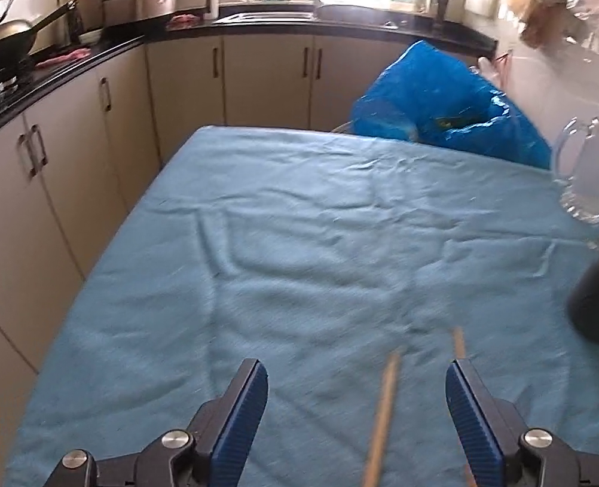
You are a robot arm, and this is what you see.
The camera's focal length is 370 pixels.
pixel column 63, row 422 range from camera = 21.1 cm.
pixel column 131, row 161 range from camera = 142.4 cm.
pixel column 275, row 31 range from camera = 125.9 cm.
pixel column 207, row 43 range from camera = 131.0 cm.
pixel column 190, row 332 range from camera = 28.3 cm.
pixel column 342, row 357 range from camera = 26.9 cm.
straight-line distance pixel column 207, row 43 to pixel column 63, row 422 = 145.9 cm.
